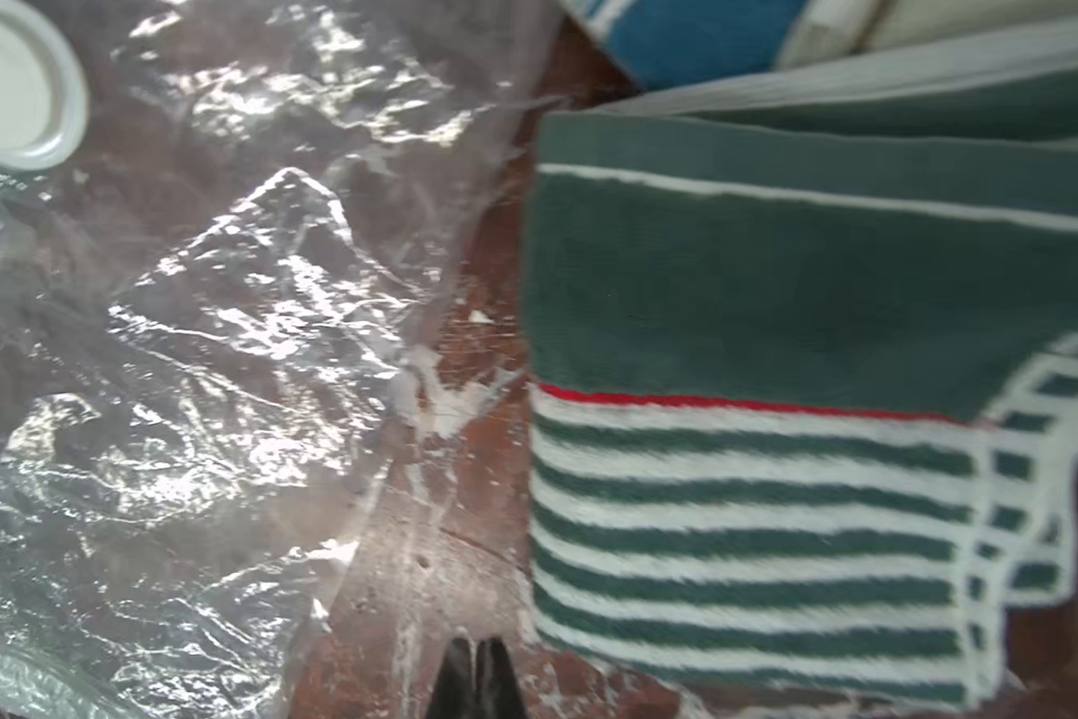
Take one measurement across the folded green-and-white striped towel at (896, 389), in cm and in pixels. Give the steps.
Real size ≈ 20.7 cm
Edge pixels: (882, 51), (910, 704)
Size in the image = √((910 - 882)² + (704 - 51)²) = 654 px
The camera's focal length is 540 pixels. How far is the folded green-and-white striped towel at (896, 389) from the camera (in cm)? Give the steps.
Depth = focal length × real size / size in the image = 540 × 20.7 / 654 = 17.1 cm
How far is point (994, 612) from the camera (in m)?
0.195
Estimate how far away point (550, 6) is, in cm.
20.9
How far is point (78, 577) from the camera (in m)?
0.244
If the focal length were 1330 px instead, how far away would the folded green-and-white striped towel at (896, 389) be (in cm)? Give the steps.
Depth = focal length × real size / size in the image = 1330 × 20.7 / 654 = 42.1 cm
